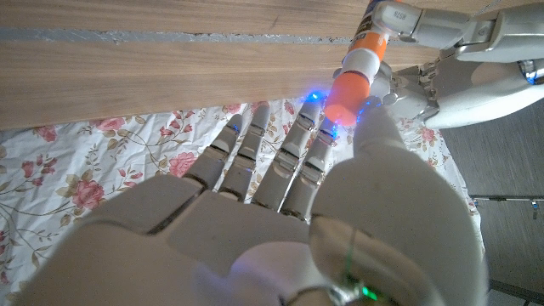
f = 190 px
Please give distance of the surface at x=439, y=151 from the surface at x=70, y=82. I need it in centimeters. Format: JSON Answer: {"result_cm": 112.7}
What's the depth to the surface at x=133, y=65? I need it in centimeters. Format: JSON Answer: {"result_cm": 28.7}
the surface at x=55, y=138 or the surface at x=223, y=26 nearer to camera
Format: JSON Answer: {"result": "surface at x=223, y=26"}
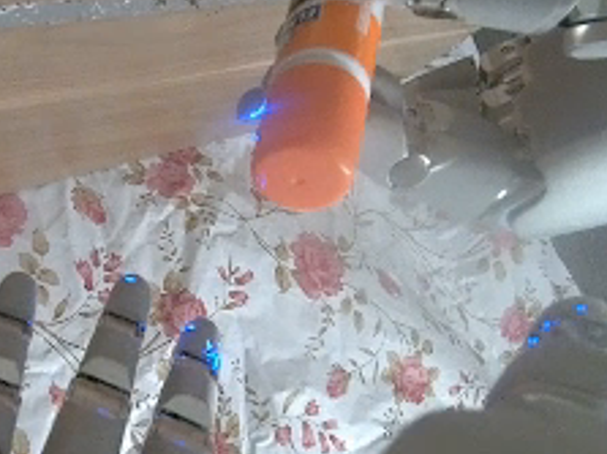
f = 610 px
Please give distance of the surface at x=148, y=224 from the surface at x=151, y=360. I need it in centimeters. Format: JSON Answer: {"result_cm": 13.8}
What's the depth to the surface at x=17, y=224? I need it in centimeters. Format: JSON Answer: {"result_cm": 53.7}
